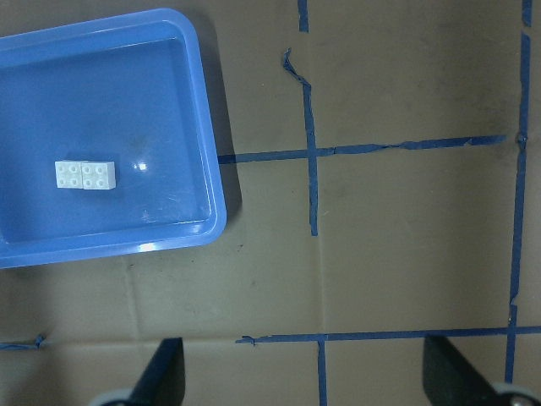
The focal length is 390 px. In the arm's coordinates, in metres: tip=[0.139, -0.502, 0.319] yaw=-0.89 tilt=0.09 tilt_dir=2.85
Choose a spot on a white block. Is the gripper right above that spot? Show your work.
White block: at (98, 173)
Where the gripper would land: (302, 212)
Error right in the picture: about -0.244 m
Error up in the picture: about 0.051 m
Picture right, in the arm's axes = (cos(yaw), sin(yaw)) = (cos(-0.89), sin(-0.89)) = (0.629, -0.777)
Picture up, in the arm's axes = (-sin(yaw), cos(yaw)) = (0.777, 0.629)
Move = error right * picture right + error up * picture up = -0.244 * (0.629, -0.777) + 0.051 * (0.777, 0.629) = (-0.114, 0.222) m
Target = tip + move = (0.139, -0.502) + (-0.114, 0.222) = (0.025, -0.280) m
Length of the move = sqrt((-0.114)^2 + 0.222^2) = 0.250 m
Lined up (within 0.02 m)? 0.250 >= 0.02, so no
